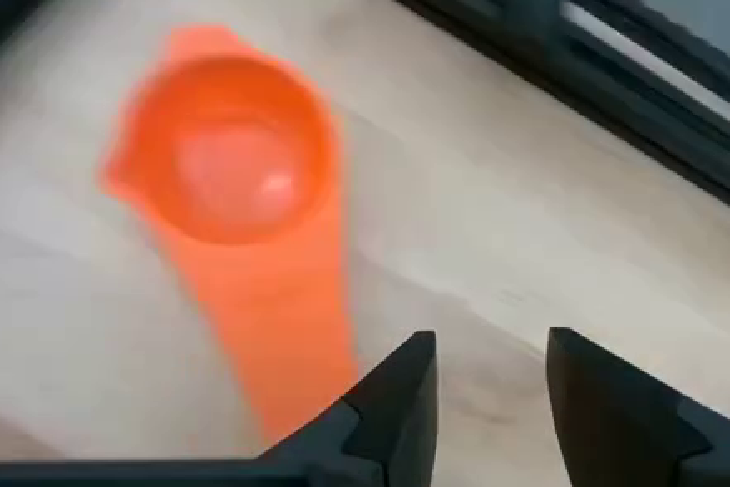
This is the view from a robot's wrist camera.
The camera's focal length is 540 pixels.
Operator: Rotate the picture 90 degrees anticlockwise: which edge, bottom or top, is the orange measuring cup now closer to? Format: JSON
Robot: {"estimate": "bottom"}
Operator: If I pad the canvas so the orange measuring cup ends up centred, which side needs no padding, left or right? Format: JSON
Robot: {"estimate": "right"}
